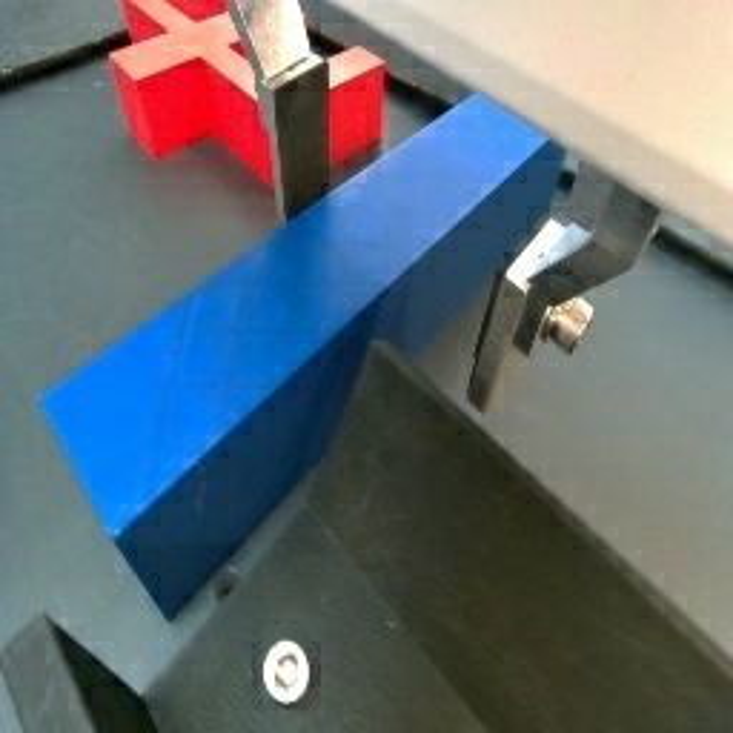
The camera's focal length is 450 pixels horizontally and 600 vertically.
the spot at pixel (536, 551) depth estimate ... 9.2 cm
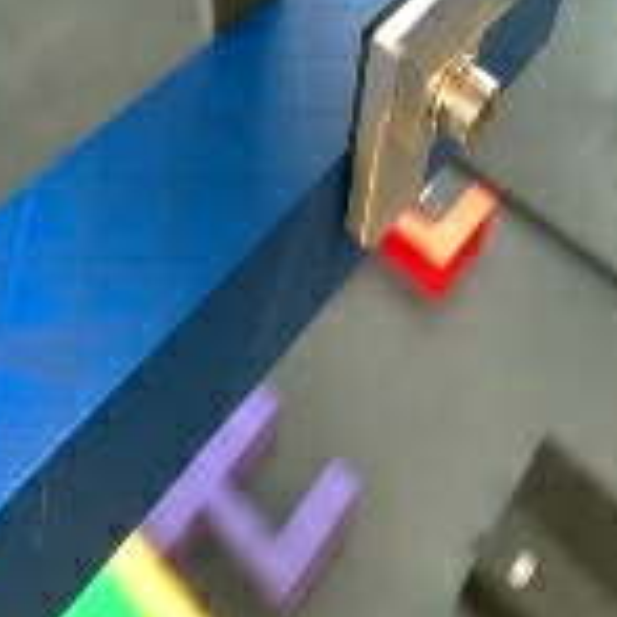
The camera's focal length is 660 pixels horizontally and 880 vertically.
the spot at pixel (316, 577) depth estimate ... 39.4 cm
